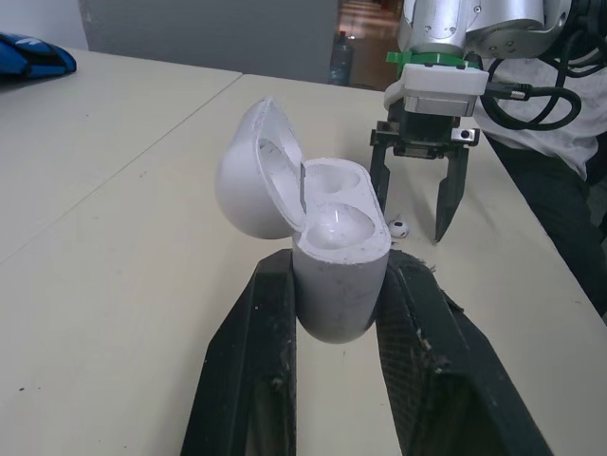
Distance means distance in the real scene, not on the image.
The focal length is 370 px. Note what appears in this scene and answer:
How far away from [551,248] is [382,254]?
0.320 metres

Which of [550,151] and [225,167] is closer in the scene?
[225,167]

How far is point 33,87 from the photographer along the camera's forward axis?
50.7 cm

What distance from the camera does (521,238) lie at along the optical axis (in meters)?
0.329

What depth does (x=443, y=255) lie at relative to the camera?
0.297 meters

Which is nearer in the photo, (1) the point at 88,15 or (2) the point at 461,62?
(2) the point at 461,62

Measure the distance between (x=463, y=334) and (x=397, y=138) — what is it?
0.242 metres

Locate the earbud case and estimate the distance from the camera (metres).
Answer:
(336, 256), 0.071 metres

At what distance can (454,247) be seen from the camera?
307 mm

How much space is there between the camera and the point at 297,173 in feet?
0.298

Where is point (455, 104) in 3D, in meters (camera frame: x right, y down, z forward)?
(0.093, -0.075, 0.227)

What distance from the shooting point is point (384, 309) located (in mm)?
78

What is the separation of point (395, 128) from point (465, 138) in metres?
0.052

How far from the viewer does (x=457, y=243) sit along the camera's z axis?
1.025 feet

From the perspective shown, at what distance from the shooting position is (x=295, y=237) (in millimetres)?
77

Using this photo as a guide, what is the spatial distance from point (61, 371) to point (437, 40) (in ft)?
1.043

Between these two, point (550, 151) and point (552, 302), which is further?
point (550, 151)

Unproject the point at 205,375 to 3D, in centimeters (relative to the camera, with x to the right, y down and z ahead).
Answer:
(-1.6, 2.4, 6.0)
